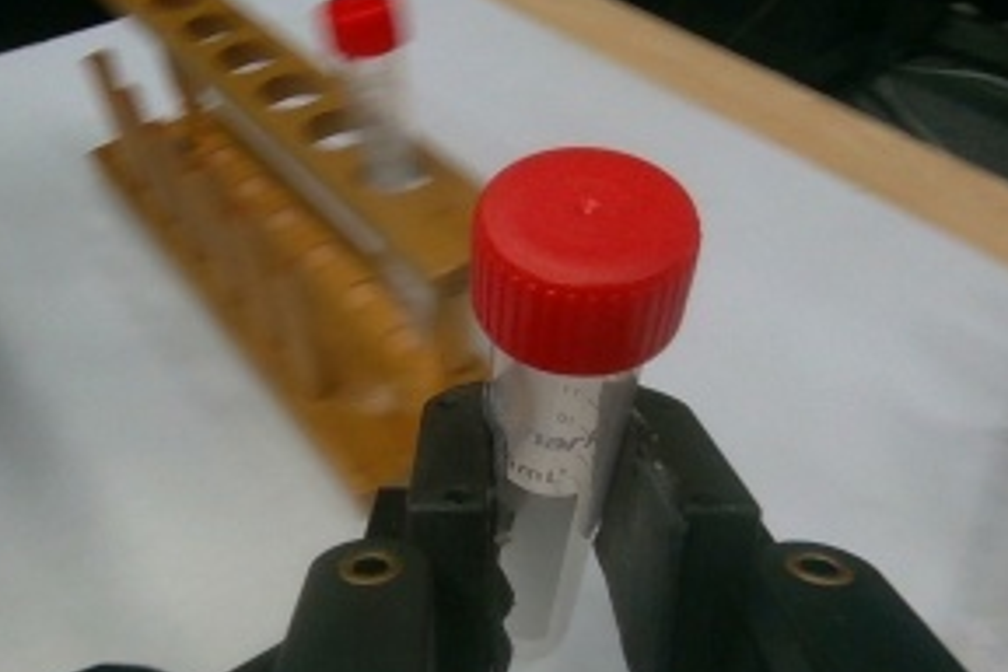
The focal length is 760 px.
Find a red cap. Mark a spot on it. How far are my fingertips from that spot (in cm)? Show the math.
Where the fingertips would meet: at (535, 453), depth ≈ 11.2 cm
Red cap: at (586, 236), depth ≈ 5.7 cm
Forward = object depth − fingertip depth = 5.7 − 11.2 = -5.5 cm
Right of the fingertips ≈ 0.0 cm
Down from the fingertips ≈ -1.9 cm
Total distance = √(forward² + right² + down²) = √((-5.5)² + 0.0² + (-1.9)²) = 5.8 cm
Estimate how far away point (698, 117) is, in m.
0.400
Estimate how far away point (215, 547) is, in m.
0.241
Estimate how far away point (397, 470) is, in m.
0.240
